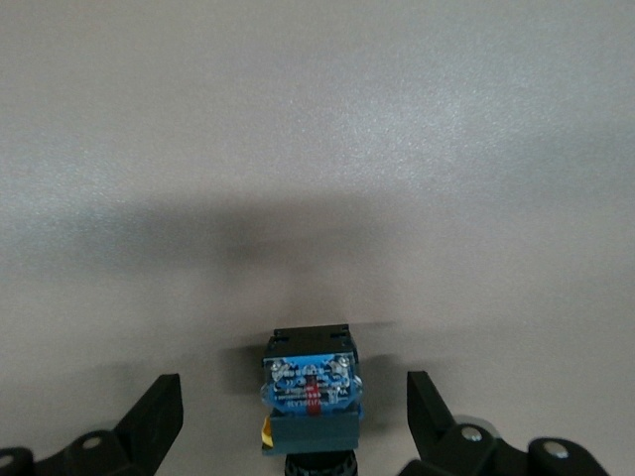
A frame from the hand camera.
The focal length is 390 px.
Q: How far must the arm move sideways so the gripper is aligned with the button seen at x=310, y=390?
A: right: 7 mm
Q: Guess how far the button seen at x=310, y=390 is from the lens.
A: ~129 mm
